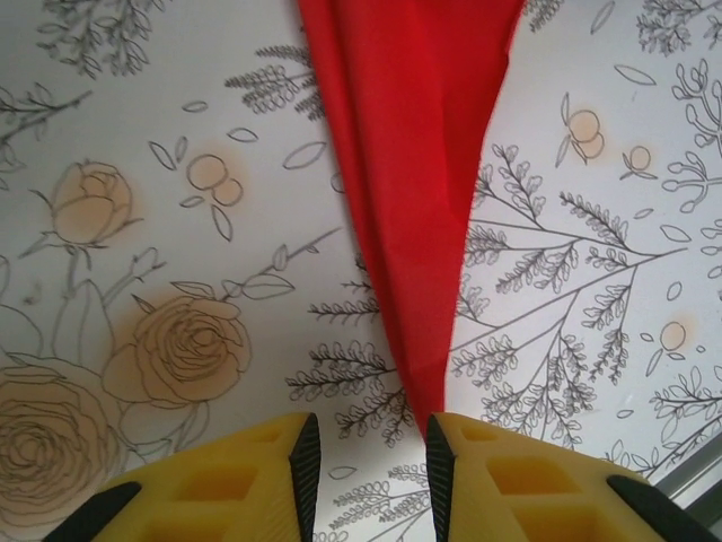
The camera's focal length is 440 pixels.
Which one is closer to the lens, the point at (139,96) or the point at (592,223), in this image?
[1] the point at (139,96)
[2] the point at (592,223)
[1]
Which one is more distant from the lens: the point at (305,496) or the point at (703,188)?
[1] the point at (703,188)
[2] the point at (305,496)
[1]
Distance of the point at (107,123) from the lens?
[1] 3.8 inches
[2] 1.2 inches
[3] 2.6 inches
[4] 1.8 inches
[1]
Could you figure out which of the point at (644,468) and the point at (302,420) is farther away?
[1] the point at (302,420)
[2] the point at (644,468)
[2]
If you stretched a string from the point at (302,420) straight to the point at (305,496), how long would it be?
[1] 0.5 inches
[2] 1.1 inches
[1]
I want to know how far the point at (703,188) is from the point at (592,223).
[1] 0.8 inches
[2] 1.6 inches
[2]
